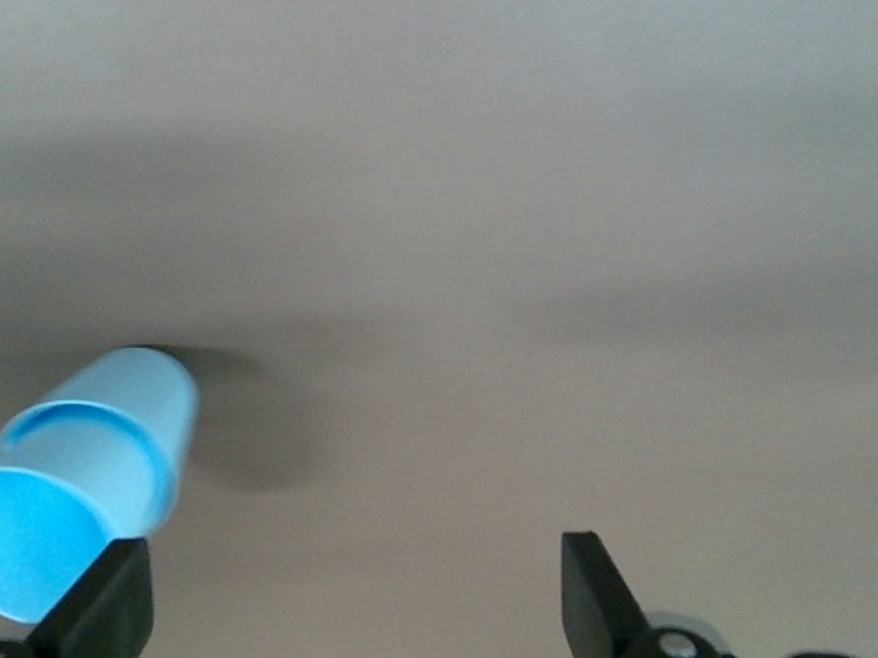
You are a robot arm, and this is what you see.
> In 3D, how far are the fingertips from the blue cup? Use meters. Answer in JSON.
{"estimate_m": 0.141}
